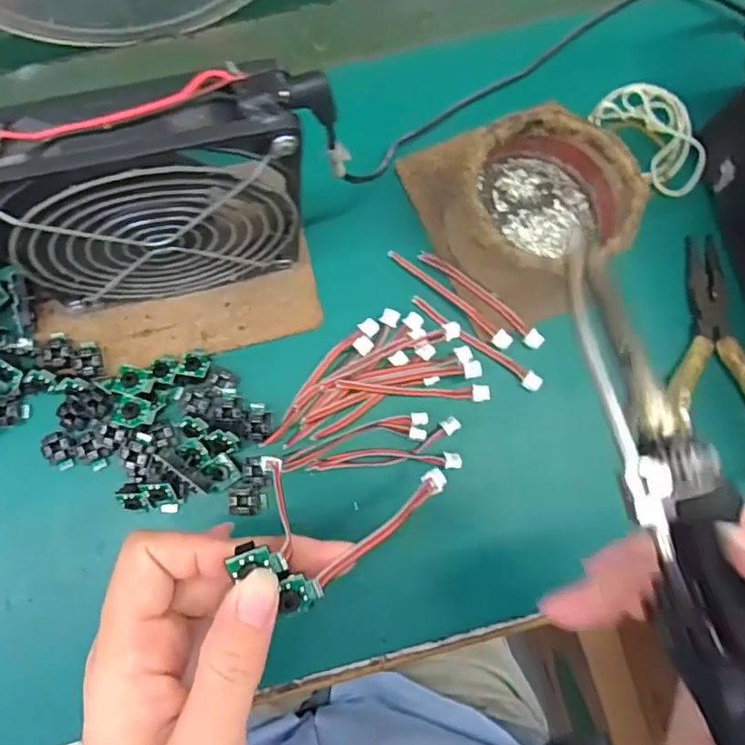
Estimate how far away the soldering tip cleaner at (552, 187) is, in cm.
29.2
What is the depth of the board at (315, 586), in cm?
20.7
